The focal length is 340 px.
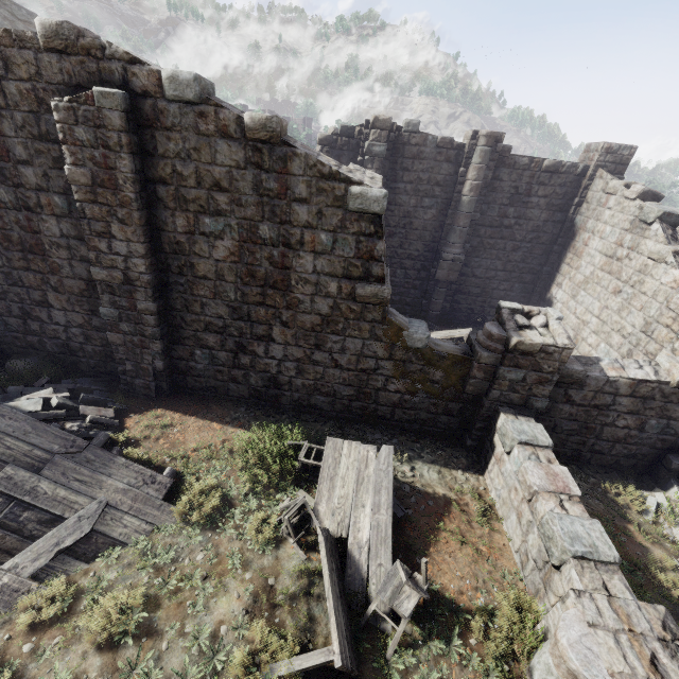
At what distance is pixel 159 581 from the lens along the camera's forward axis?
5227 mm

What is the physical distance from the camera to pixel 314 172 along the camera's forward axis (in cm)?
645

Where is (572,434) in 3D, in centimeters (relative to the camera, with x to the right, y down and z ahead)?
(601, 245, 876)

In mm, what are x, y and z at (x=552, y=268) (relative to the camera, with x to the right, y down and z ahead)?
(9717, -3223, 15508)

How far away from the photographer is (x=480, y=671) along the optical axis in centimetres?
482

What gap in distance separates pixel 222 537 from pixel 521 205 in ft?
53.1

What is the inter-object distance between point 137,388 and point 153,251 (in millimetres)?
3750

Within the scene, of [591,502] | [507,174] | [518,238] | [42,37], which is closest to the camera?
[42,37]

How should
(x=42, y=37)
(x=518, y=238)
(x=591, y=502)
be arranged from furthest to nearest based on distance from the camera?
(x=518, y=238), (x=591, y=502), (x=42, y=37)

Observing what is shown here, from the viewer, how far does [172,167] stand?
6.65 meters

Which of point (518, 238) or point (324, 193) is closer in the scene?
point (324, 193)

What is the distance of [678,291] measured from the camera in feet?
30.4

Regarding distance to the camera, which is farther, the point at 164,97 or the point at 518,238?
the point at 518,238

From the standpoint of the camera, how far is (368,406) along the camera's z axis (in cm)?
906

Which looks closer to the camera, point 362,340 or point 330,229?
point 330,229

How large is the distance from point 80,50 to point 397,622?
10.8 m

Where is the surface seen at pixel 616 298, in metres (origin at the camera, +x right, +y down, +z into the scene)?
(9.28, -1.37, 11.35)

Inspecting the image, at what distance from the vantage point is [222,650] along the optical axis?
181 inches

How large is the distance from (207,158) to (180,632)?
25.5 ft

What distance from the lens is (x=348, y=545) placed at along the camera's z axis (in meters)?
5.91

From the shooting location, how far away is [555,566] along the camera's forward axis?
523 cm

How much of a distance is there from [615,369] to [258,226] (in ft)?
28.8

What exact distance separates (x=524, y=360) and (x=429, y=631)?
5.37 metres
